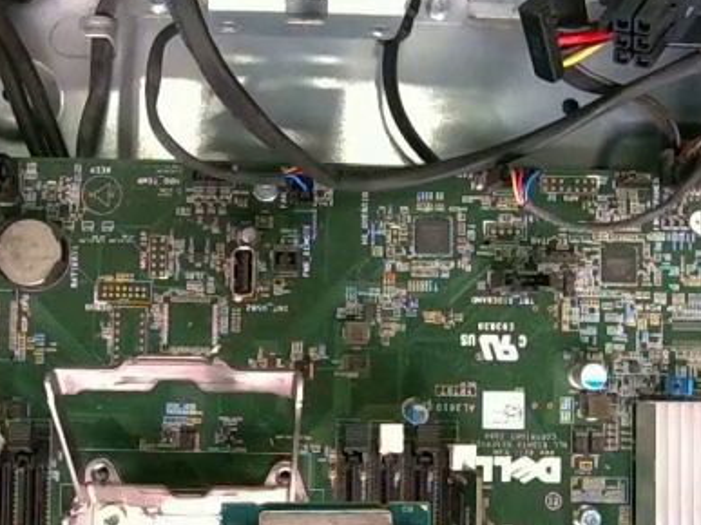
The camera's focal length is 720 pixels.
A string stretched from the green motherboard at (491, 290) to the spot at (321, 178) would measure 64 millimetres.
The segment joining the spot at (38, 238) and the cpu cover at (172, 375) has a length of 57 millimetres.
The camera's distance to the green motherboard at (491, 290) comes out to 226 millimetres.
The camera is separated from the cpu cover at (172, 375) by 211 millimetres.
The direct distance between the spot at (240, 359) and the spot at (261, 285) works out to 24 millimetres.
The estimated depth of the spot at (321, 178) from the camera is 204 millimetres.
